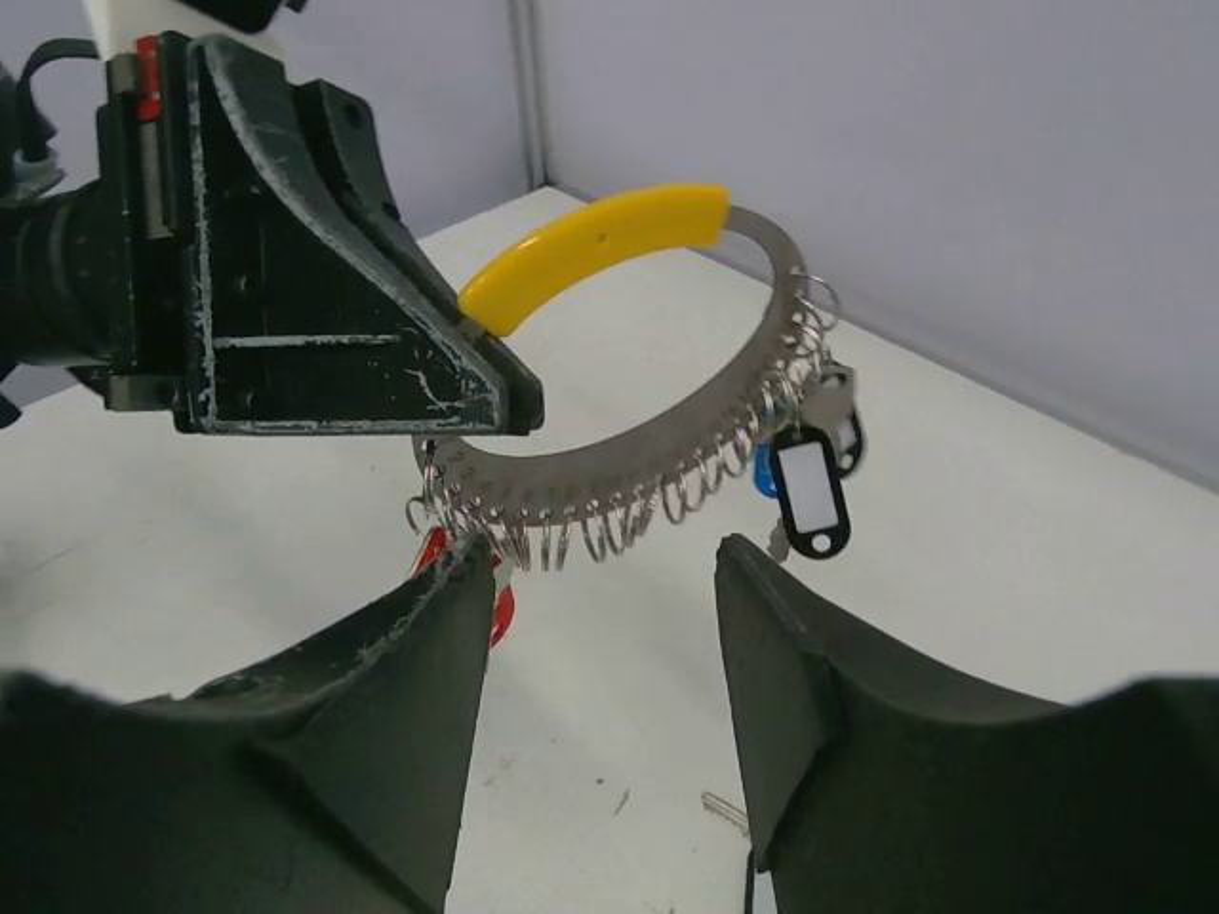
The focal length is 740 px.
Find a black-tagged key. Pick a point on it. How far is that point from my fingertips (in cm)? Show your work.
Where the fingertips would meet: at (605, 550), depth ≈ 14.9 cm
Black-tagged key: at (806, 471), depth ≈ 26.0 cm
Ahead = object depth − fingertip depth = 26.0 − 14.9 = 11.1 cm
Right of the fingertips ≈ 7.0 cm
Down from the fingertips ≈ -1.4 cm
Straight-line distance = √(ahead² + right² + down²) = √(11.1² + 7.0² + (-1.4)²) = 13.2 cm
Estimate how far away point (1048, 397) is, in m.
0.621
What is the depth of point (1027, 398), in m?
0.627
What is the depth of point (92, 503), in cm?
56.0
